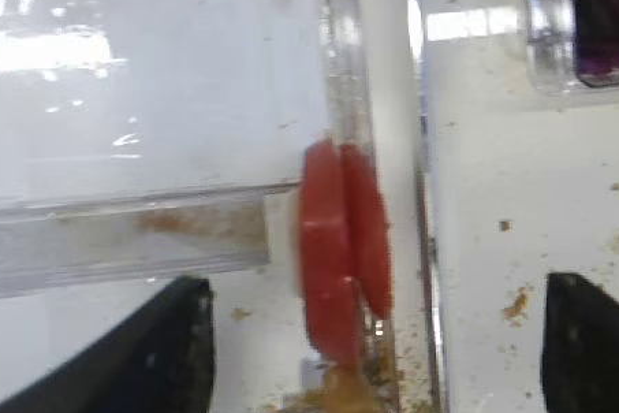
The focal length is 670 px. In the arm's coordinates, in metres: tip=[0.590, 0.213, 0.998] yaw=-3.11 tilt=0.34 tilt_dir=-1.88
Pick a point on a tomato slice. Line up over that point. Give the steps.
Tomato slice: pixel (365, 207)
Where the gripper would land: (339, 237)
Gap right in the picture ≈ 0.008 m
Gap up in the picture ≈ 0.010 m
Picture right, in the arm's axes = (cos(yaw), sin(yaw)) = (cos(-3.11), sin(-3.11)) = (-1.000, -0.032)
Picture up, in the arm's axes = (-sin(yaw), cos(yaw)) = (0.032, -1.000)
Move = gap right * picture right + gap up * picture up = 0.008 * (-1.000, -0.032) + 0.010 * (0.032, -1.000) = (-0.008, -0.010) m
New position = tip + move = (0.590, 0.213) + (-0.008, -0.010) = (0.582, 0.203) m
Length of the move = sqrt((-0.008)^2 + (-0.010)^2) = 0.013 m
Lined up before the move (within 0.02 m)? 0.013 < 0.02, so yes
